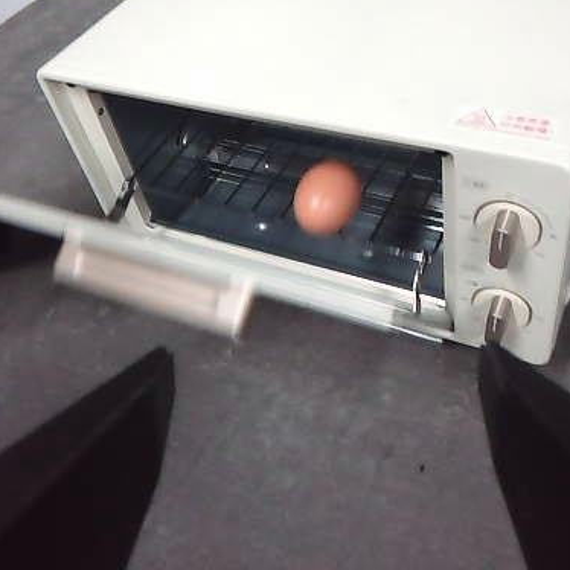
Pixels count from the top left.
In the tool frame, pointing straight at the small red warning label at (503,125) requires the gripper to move down.
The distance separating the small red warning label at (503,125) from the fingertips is 0.269 m.
